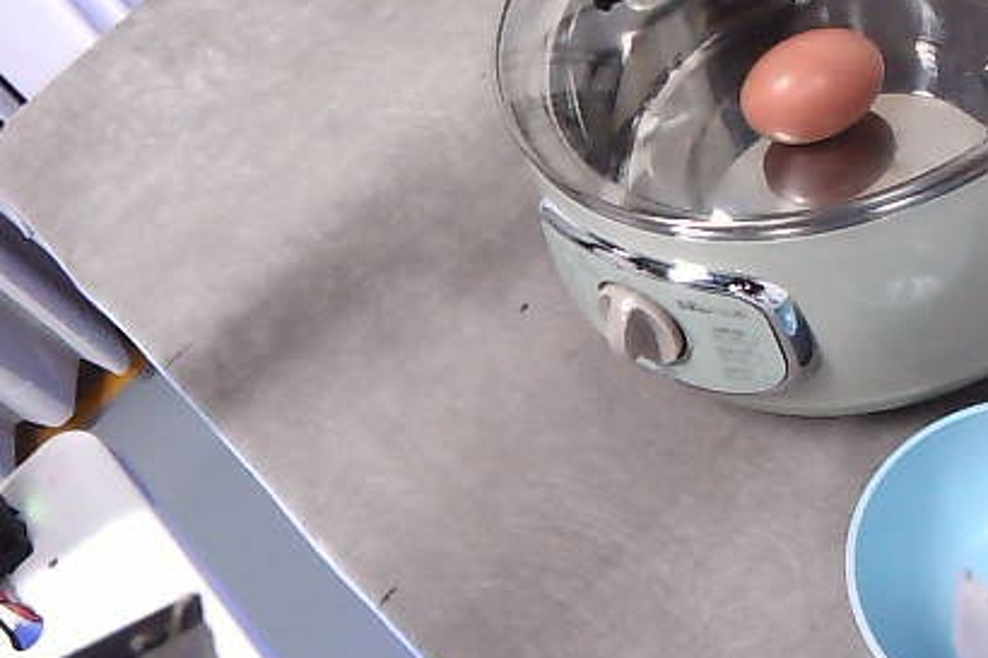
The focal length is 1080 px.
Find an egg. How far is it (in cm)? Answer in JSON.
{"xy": [815, 80], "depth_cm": 42.0}
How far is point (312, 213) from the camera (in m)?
0.63
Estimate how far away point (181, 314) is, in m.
0.62
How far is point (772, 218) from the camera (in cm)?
34.1
